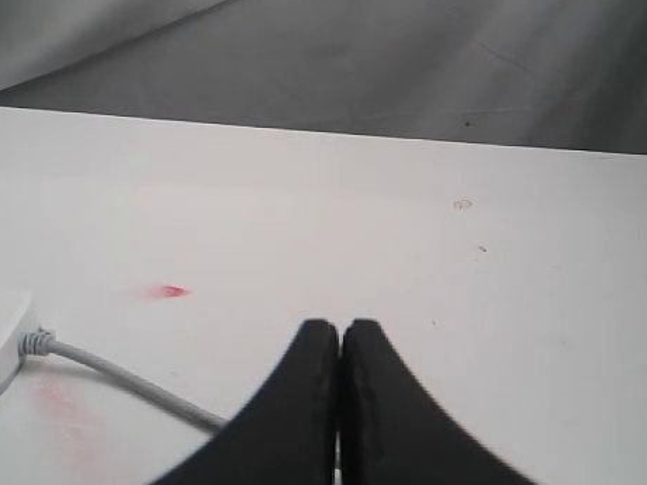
the spot at pixel [615, 361] distance from lens ... 43 centimetres
the spot at pixel [622, 474] distance from the spot at pixel [615, 361] ... 9 centimetres
nearer to lens (the spot at pixel [367, 463] / the spot at pixel [622, 474]) ... the spot at pixel [367, 463]
the spot at pixel [360, 439] depth from viewpoint ... 8 centimetres
farther-by the spot at pixel [637, 176] vs the spot at pixel [142, 291] ... 17 centimetres
camera range to the spot at pixel [262, 96] ... 100 centimetres
the spot at pixel [637, 176] / the spot at pixel [360, 439] distance ... 63 centimetres
